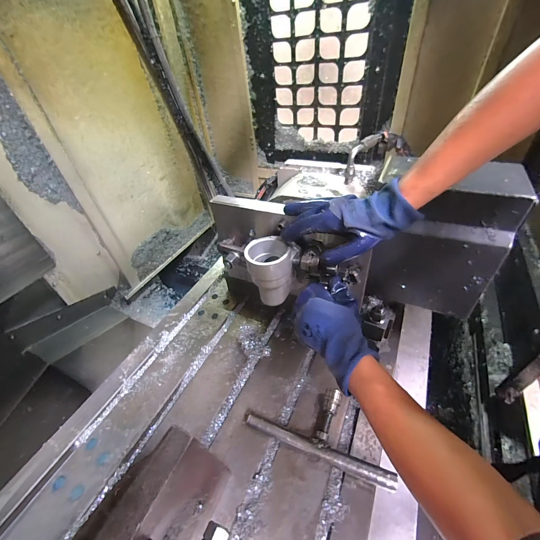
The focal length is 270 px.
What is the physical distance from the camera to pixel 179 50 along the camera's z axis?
1162mm

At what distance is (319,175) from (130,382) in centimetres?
58.2

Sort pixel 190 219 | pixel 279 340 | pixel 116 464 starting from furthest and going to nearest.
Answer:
pixel 190 219 > pixel 279 340 > pixel 116 464

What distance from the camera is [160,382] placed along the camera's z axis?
549mm

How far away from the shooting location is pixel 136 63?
3.432 ft

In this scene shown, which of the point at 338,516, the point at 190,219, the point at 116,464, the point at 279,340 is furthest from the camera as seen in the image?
the point at 190,219

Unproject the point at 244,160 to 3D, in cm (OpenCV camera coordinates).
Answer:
(-13.8, -59.8, 145.3)

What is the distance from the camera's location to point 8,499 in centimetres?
41.9

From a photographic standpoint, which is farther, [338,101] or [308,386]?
[338,101]

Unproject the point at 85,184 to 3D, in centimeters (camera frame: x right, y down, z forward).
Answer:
(-67.9, -31.4, 97.9)

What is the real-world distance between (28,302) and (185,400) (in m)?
0.80

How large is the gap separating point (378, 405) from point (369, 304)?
274mm

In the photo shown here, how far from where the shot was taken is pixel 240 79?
3.870 feet

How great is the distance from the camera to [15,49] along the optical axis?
0.74m

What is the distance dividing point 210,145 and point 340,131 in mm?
714

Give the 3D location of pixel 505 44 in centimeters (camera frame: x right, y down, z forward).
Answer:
(62.9, -60.1, 70.9)

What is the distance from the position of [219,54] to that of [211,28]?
3.47 inches

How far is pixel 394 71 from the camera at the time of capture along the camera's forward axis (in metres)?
0.97

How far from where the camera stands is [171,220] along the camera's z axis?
1.38m

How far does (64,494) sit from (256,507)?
31.1 cm

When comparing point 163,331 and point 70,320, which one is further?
point 70,320

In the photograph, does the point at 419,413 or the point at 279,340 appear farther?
the point at 279,340

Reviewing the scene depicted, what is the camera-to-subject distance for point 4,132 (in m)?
0.76
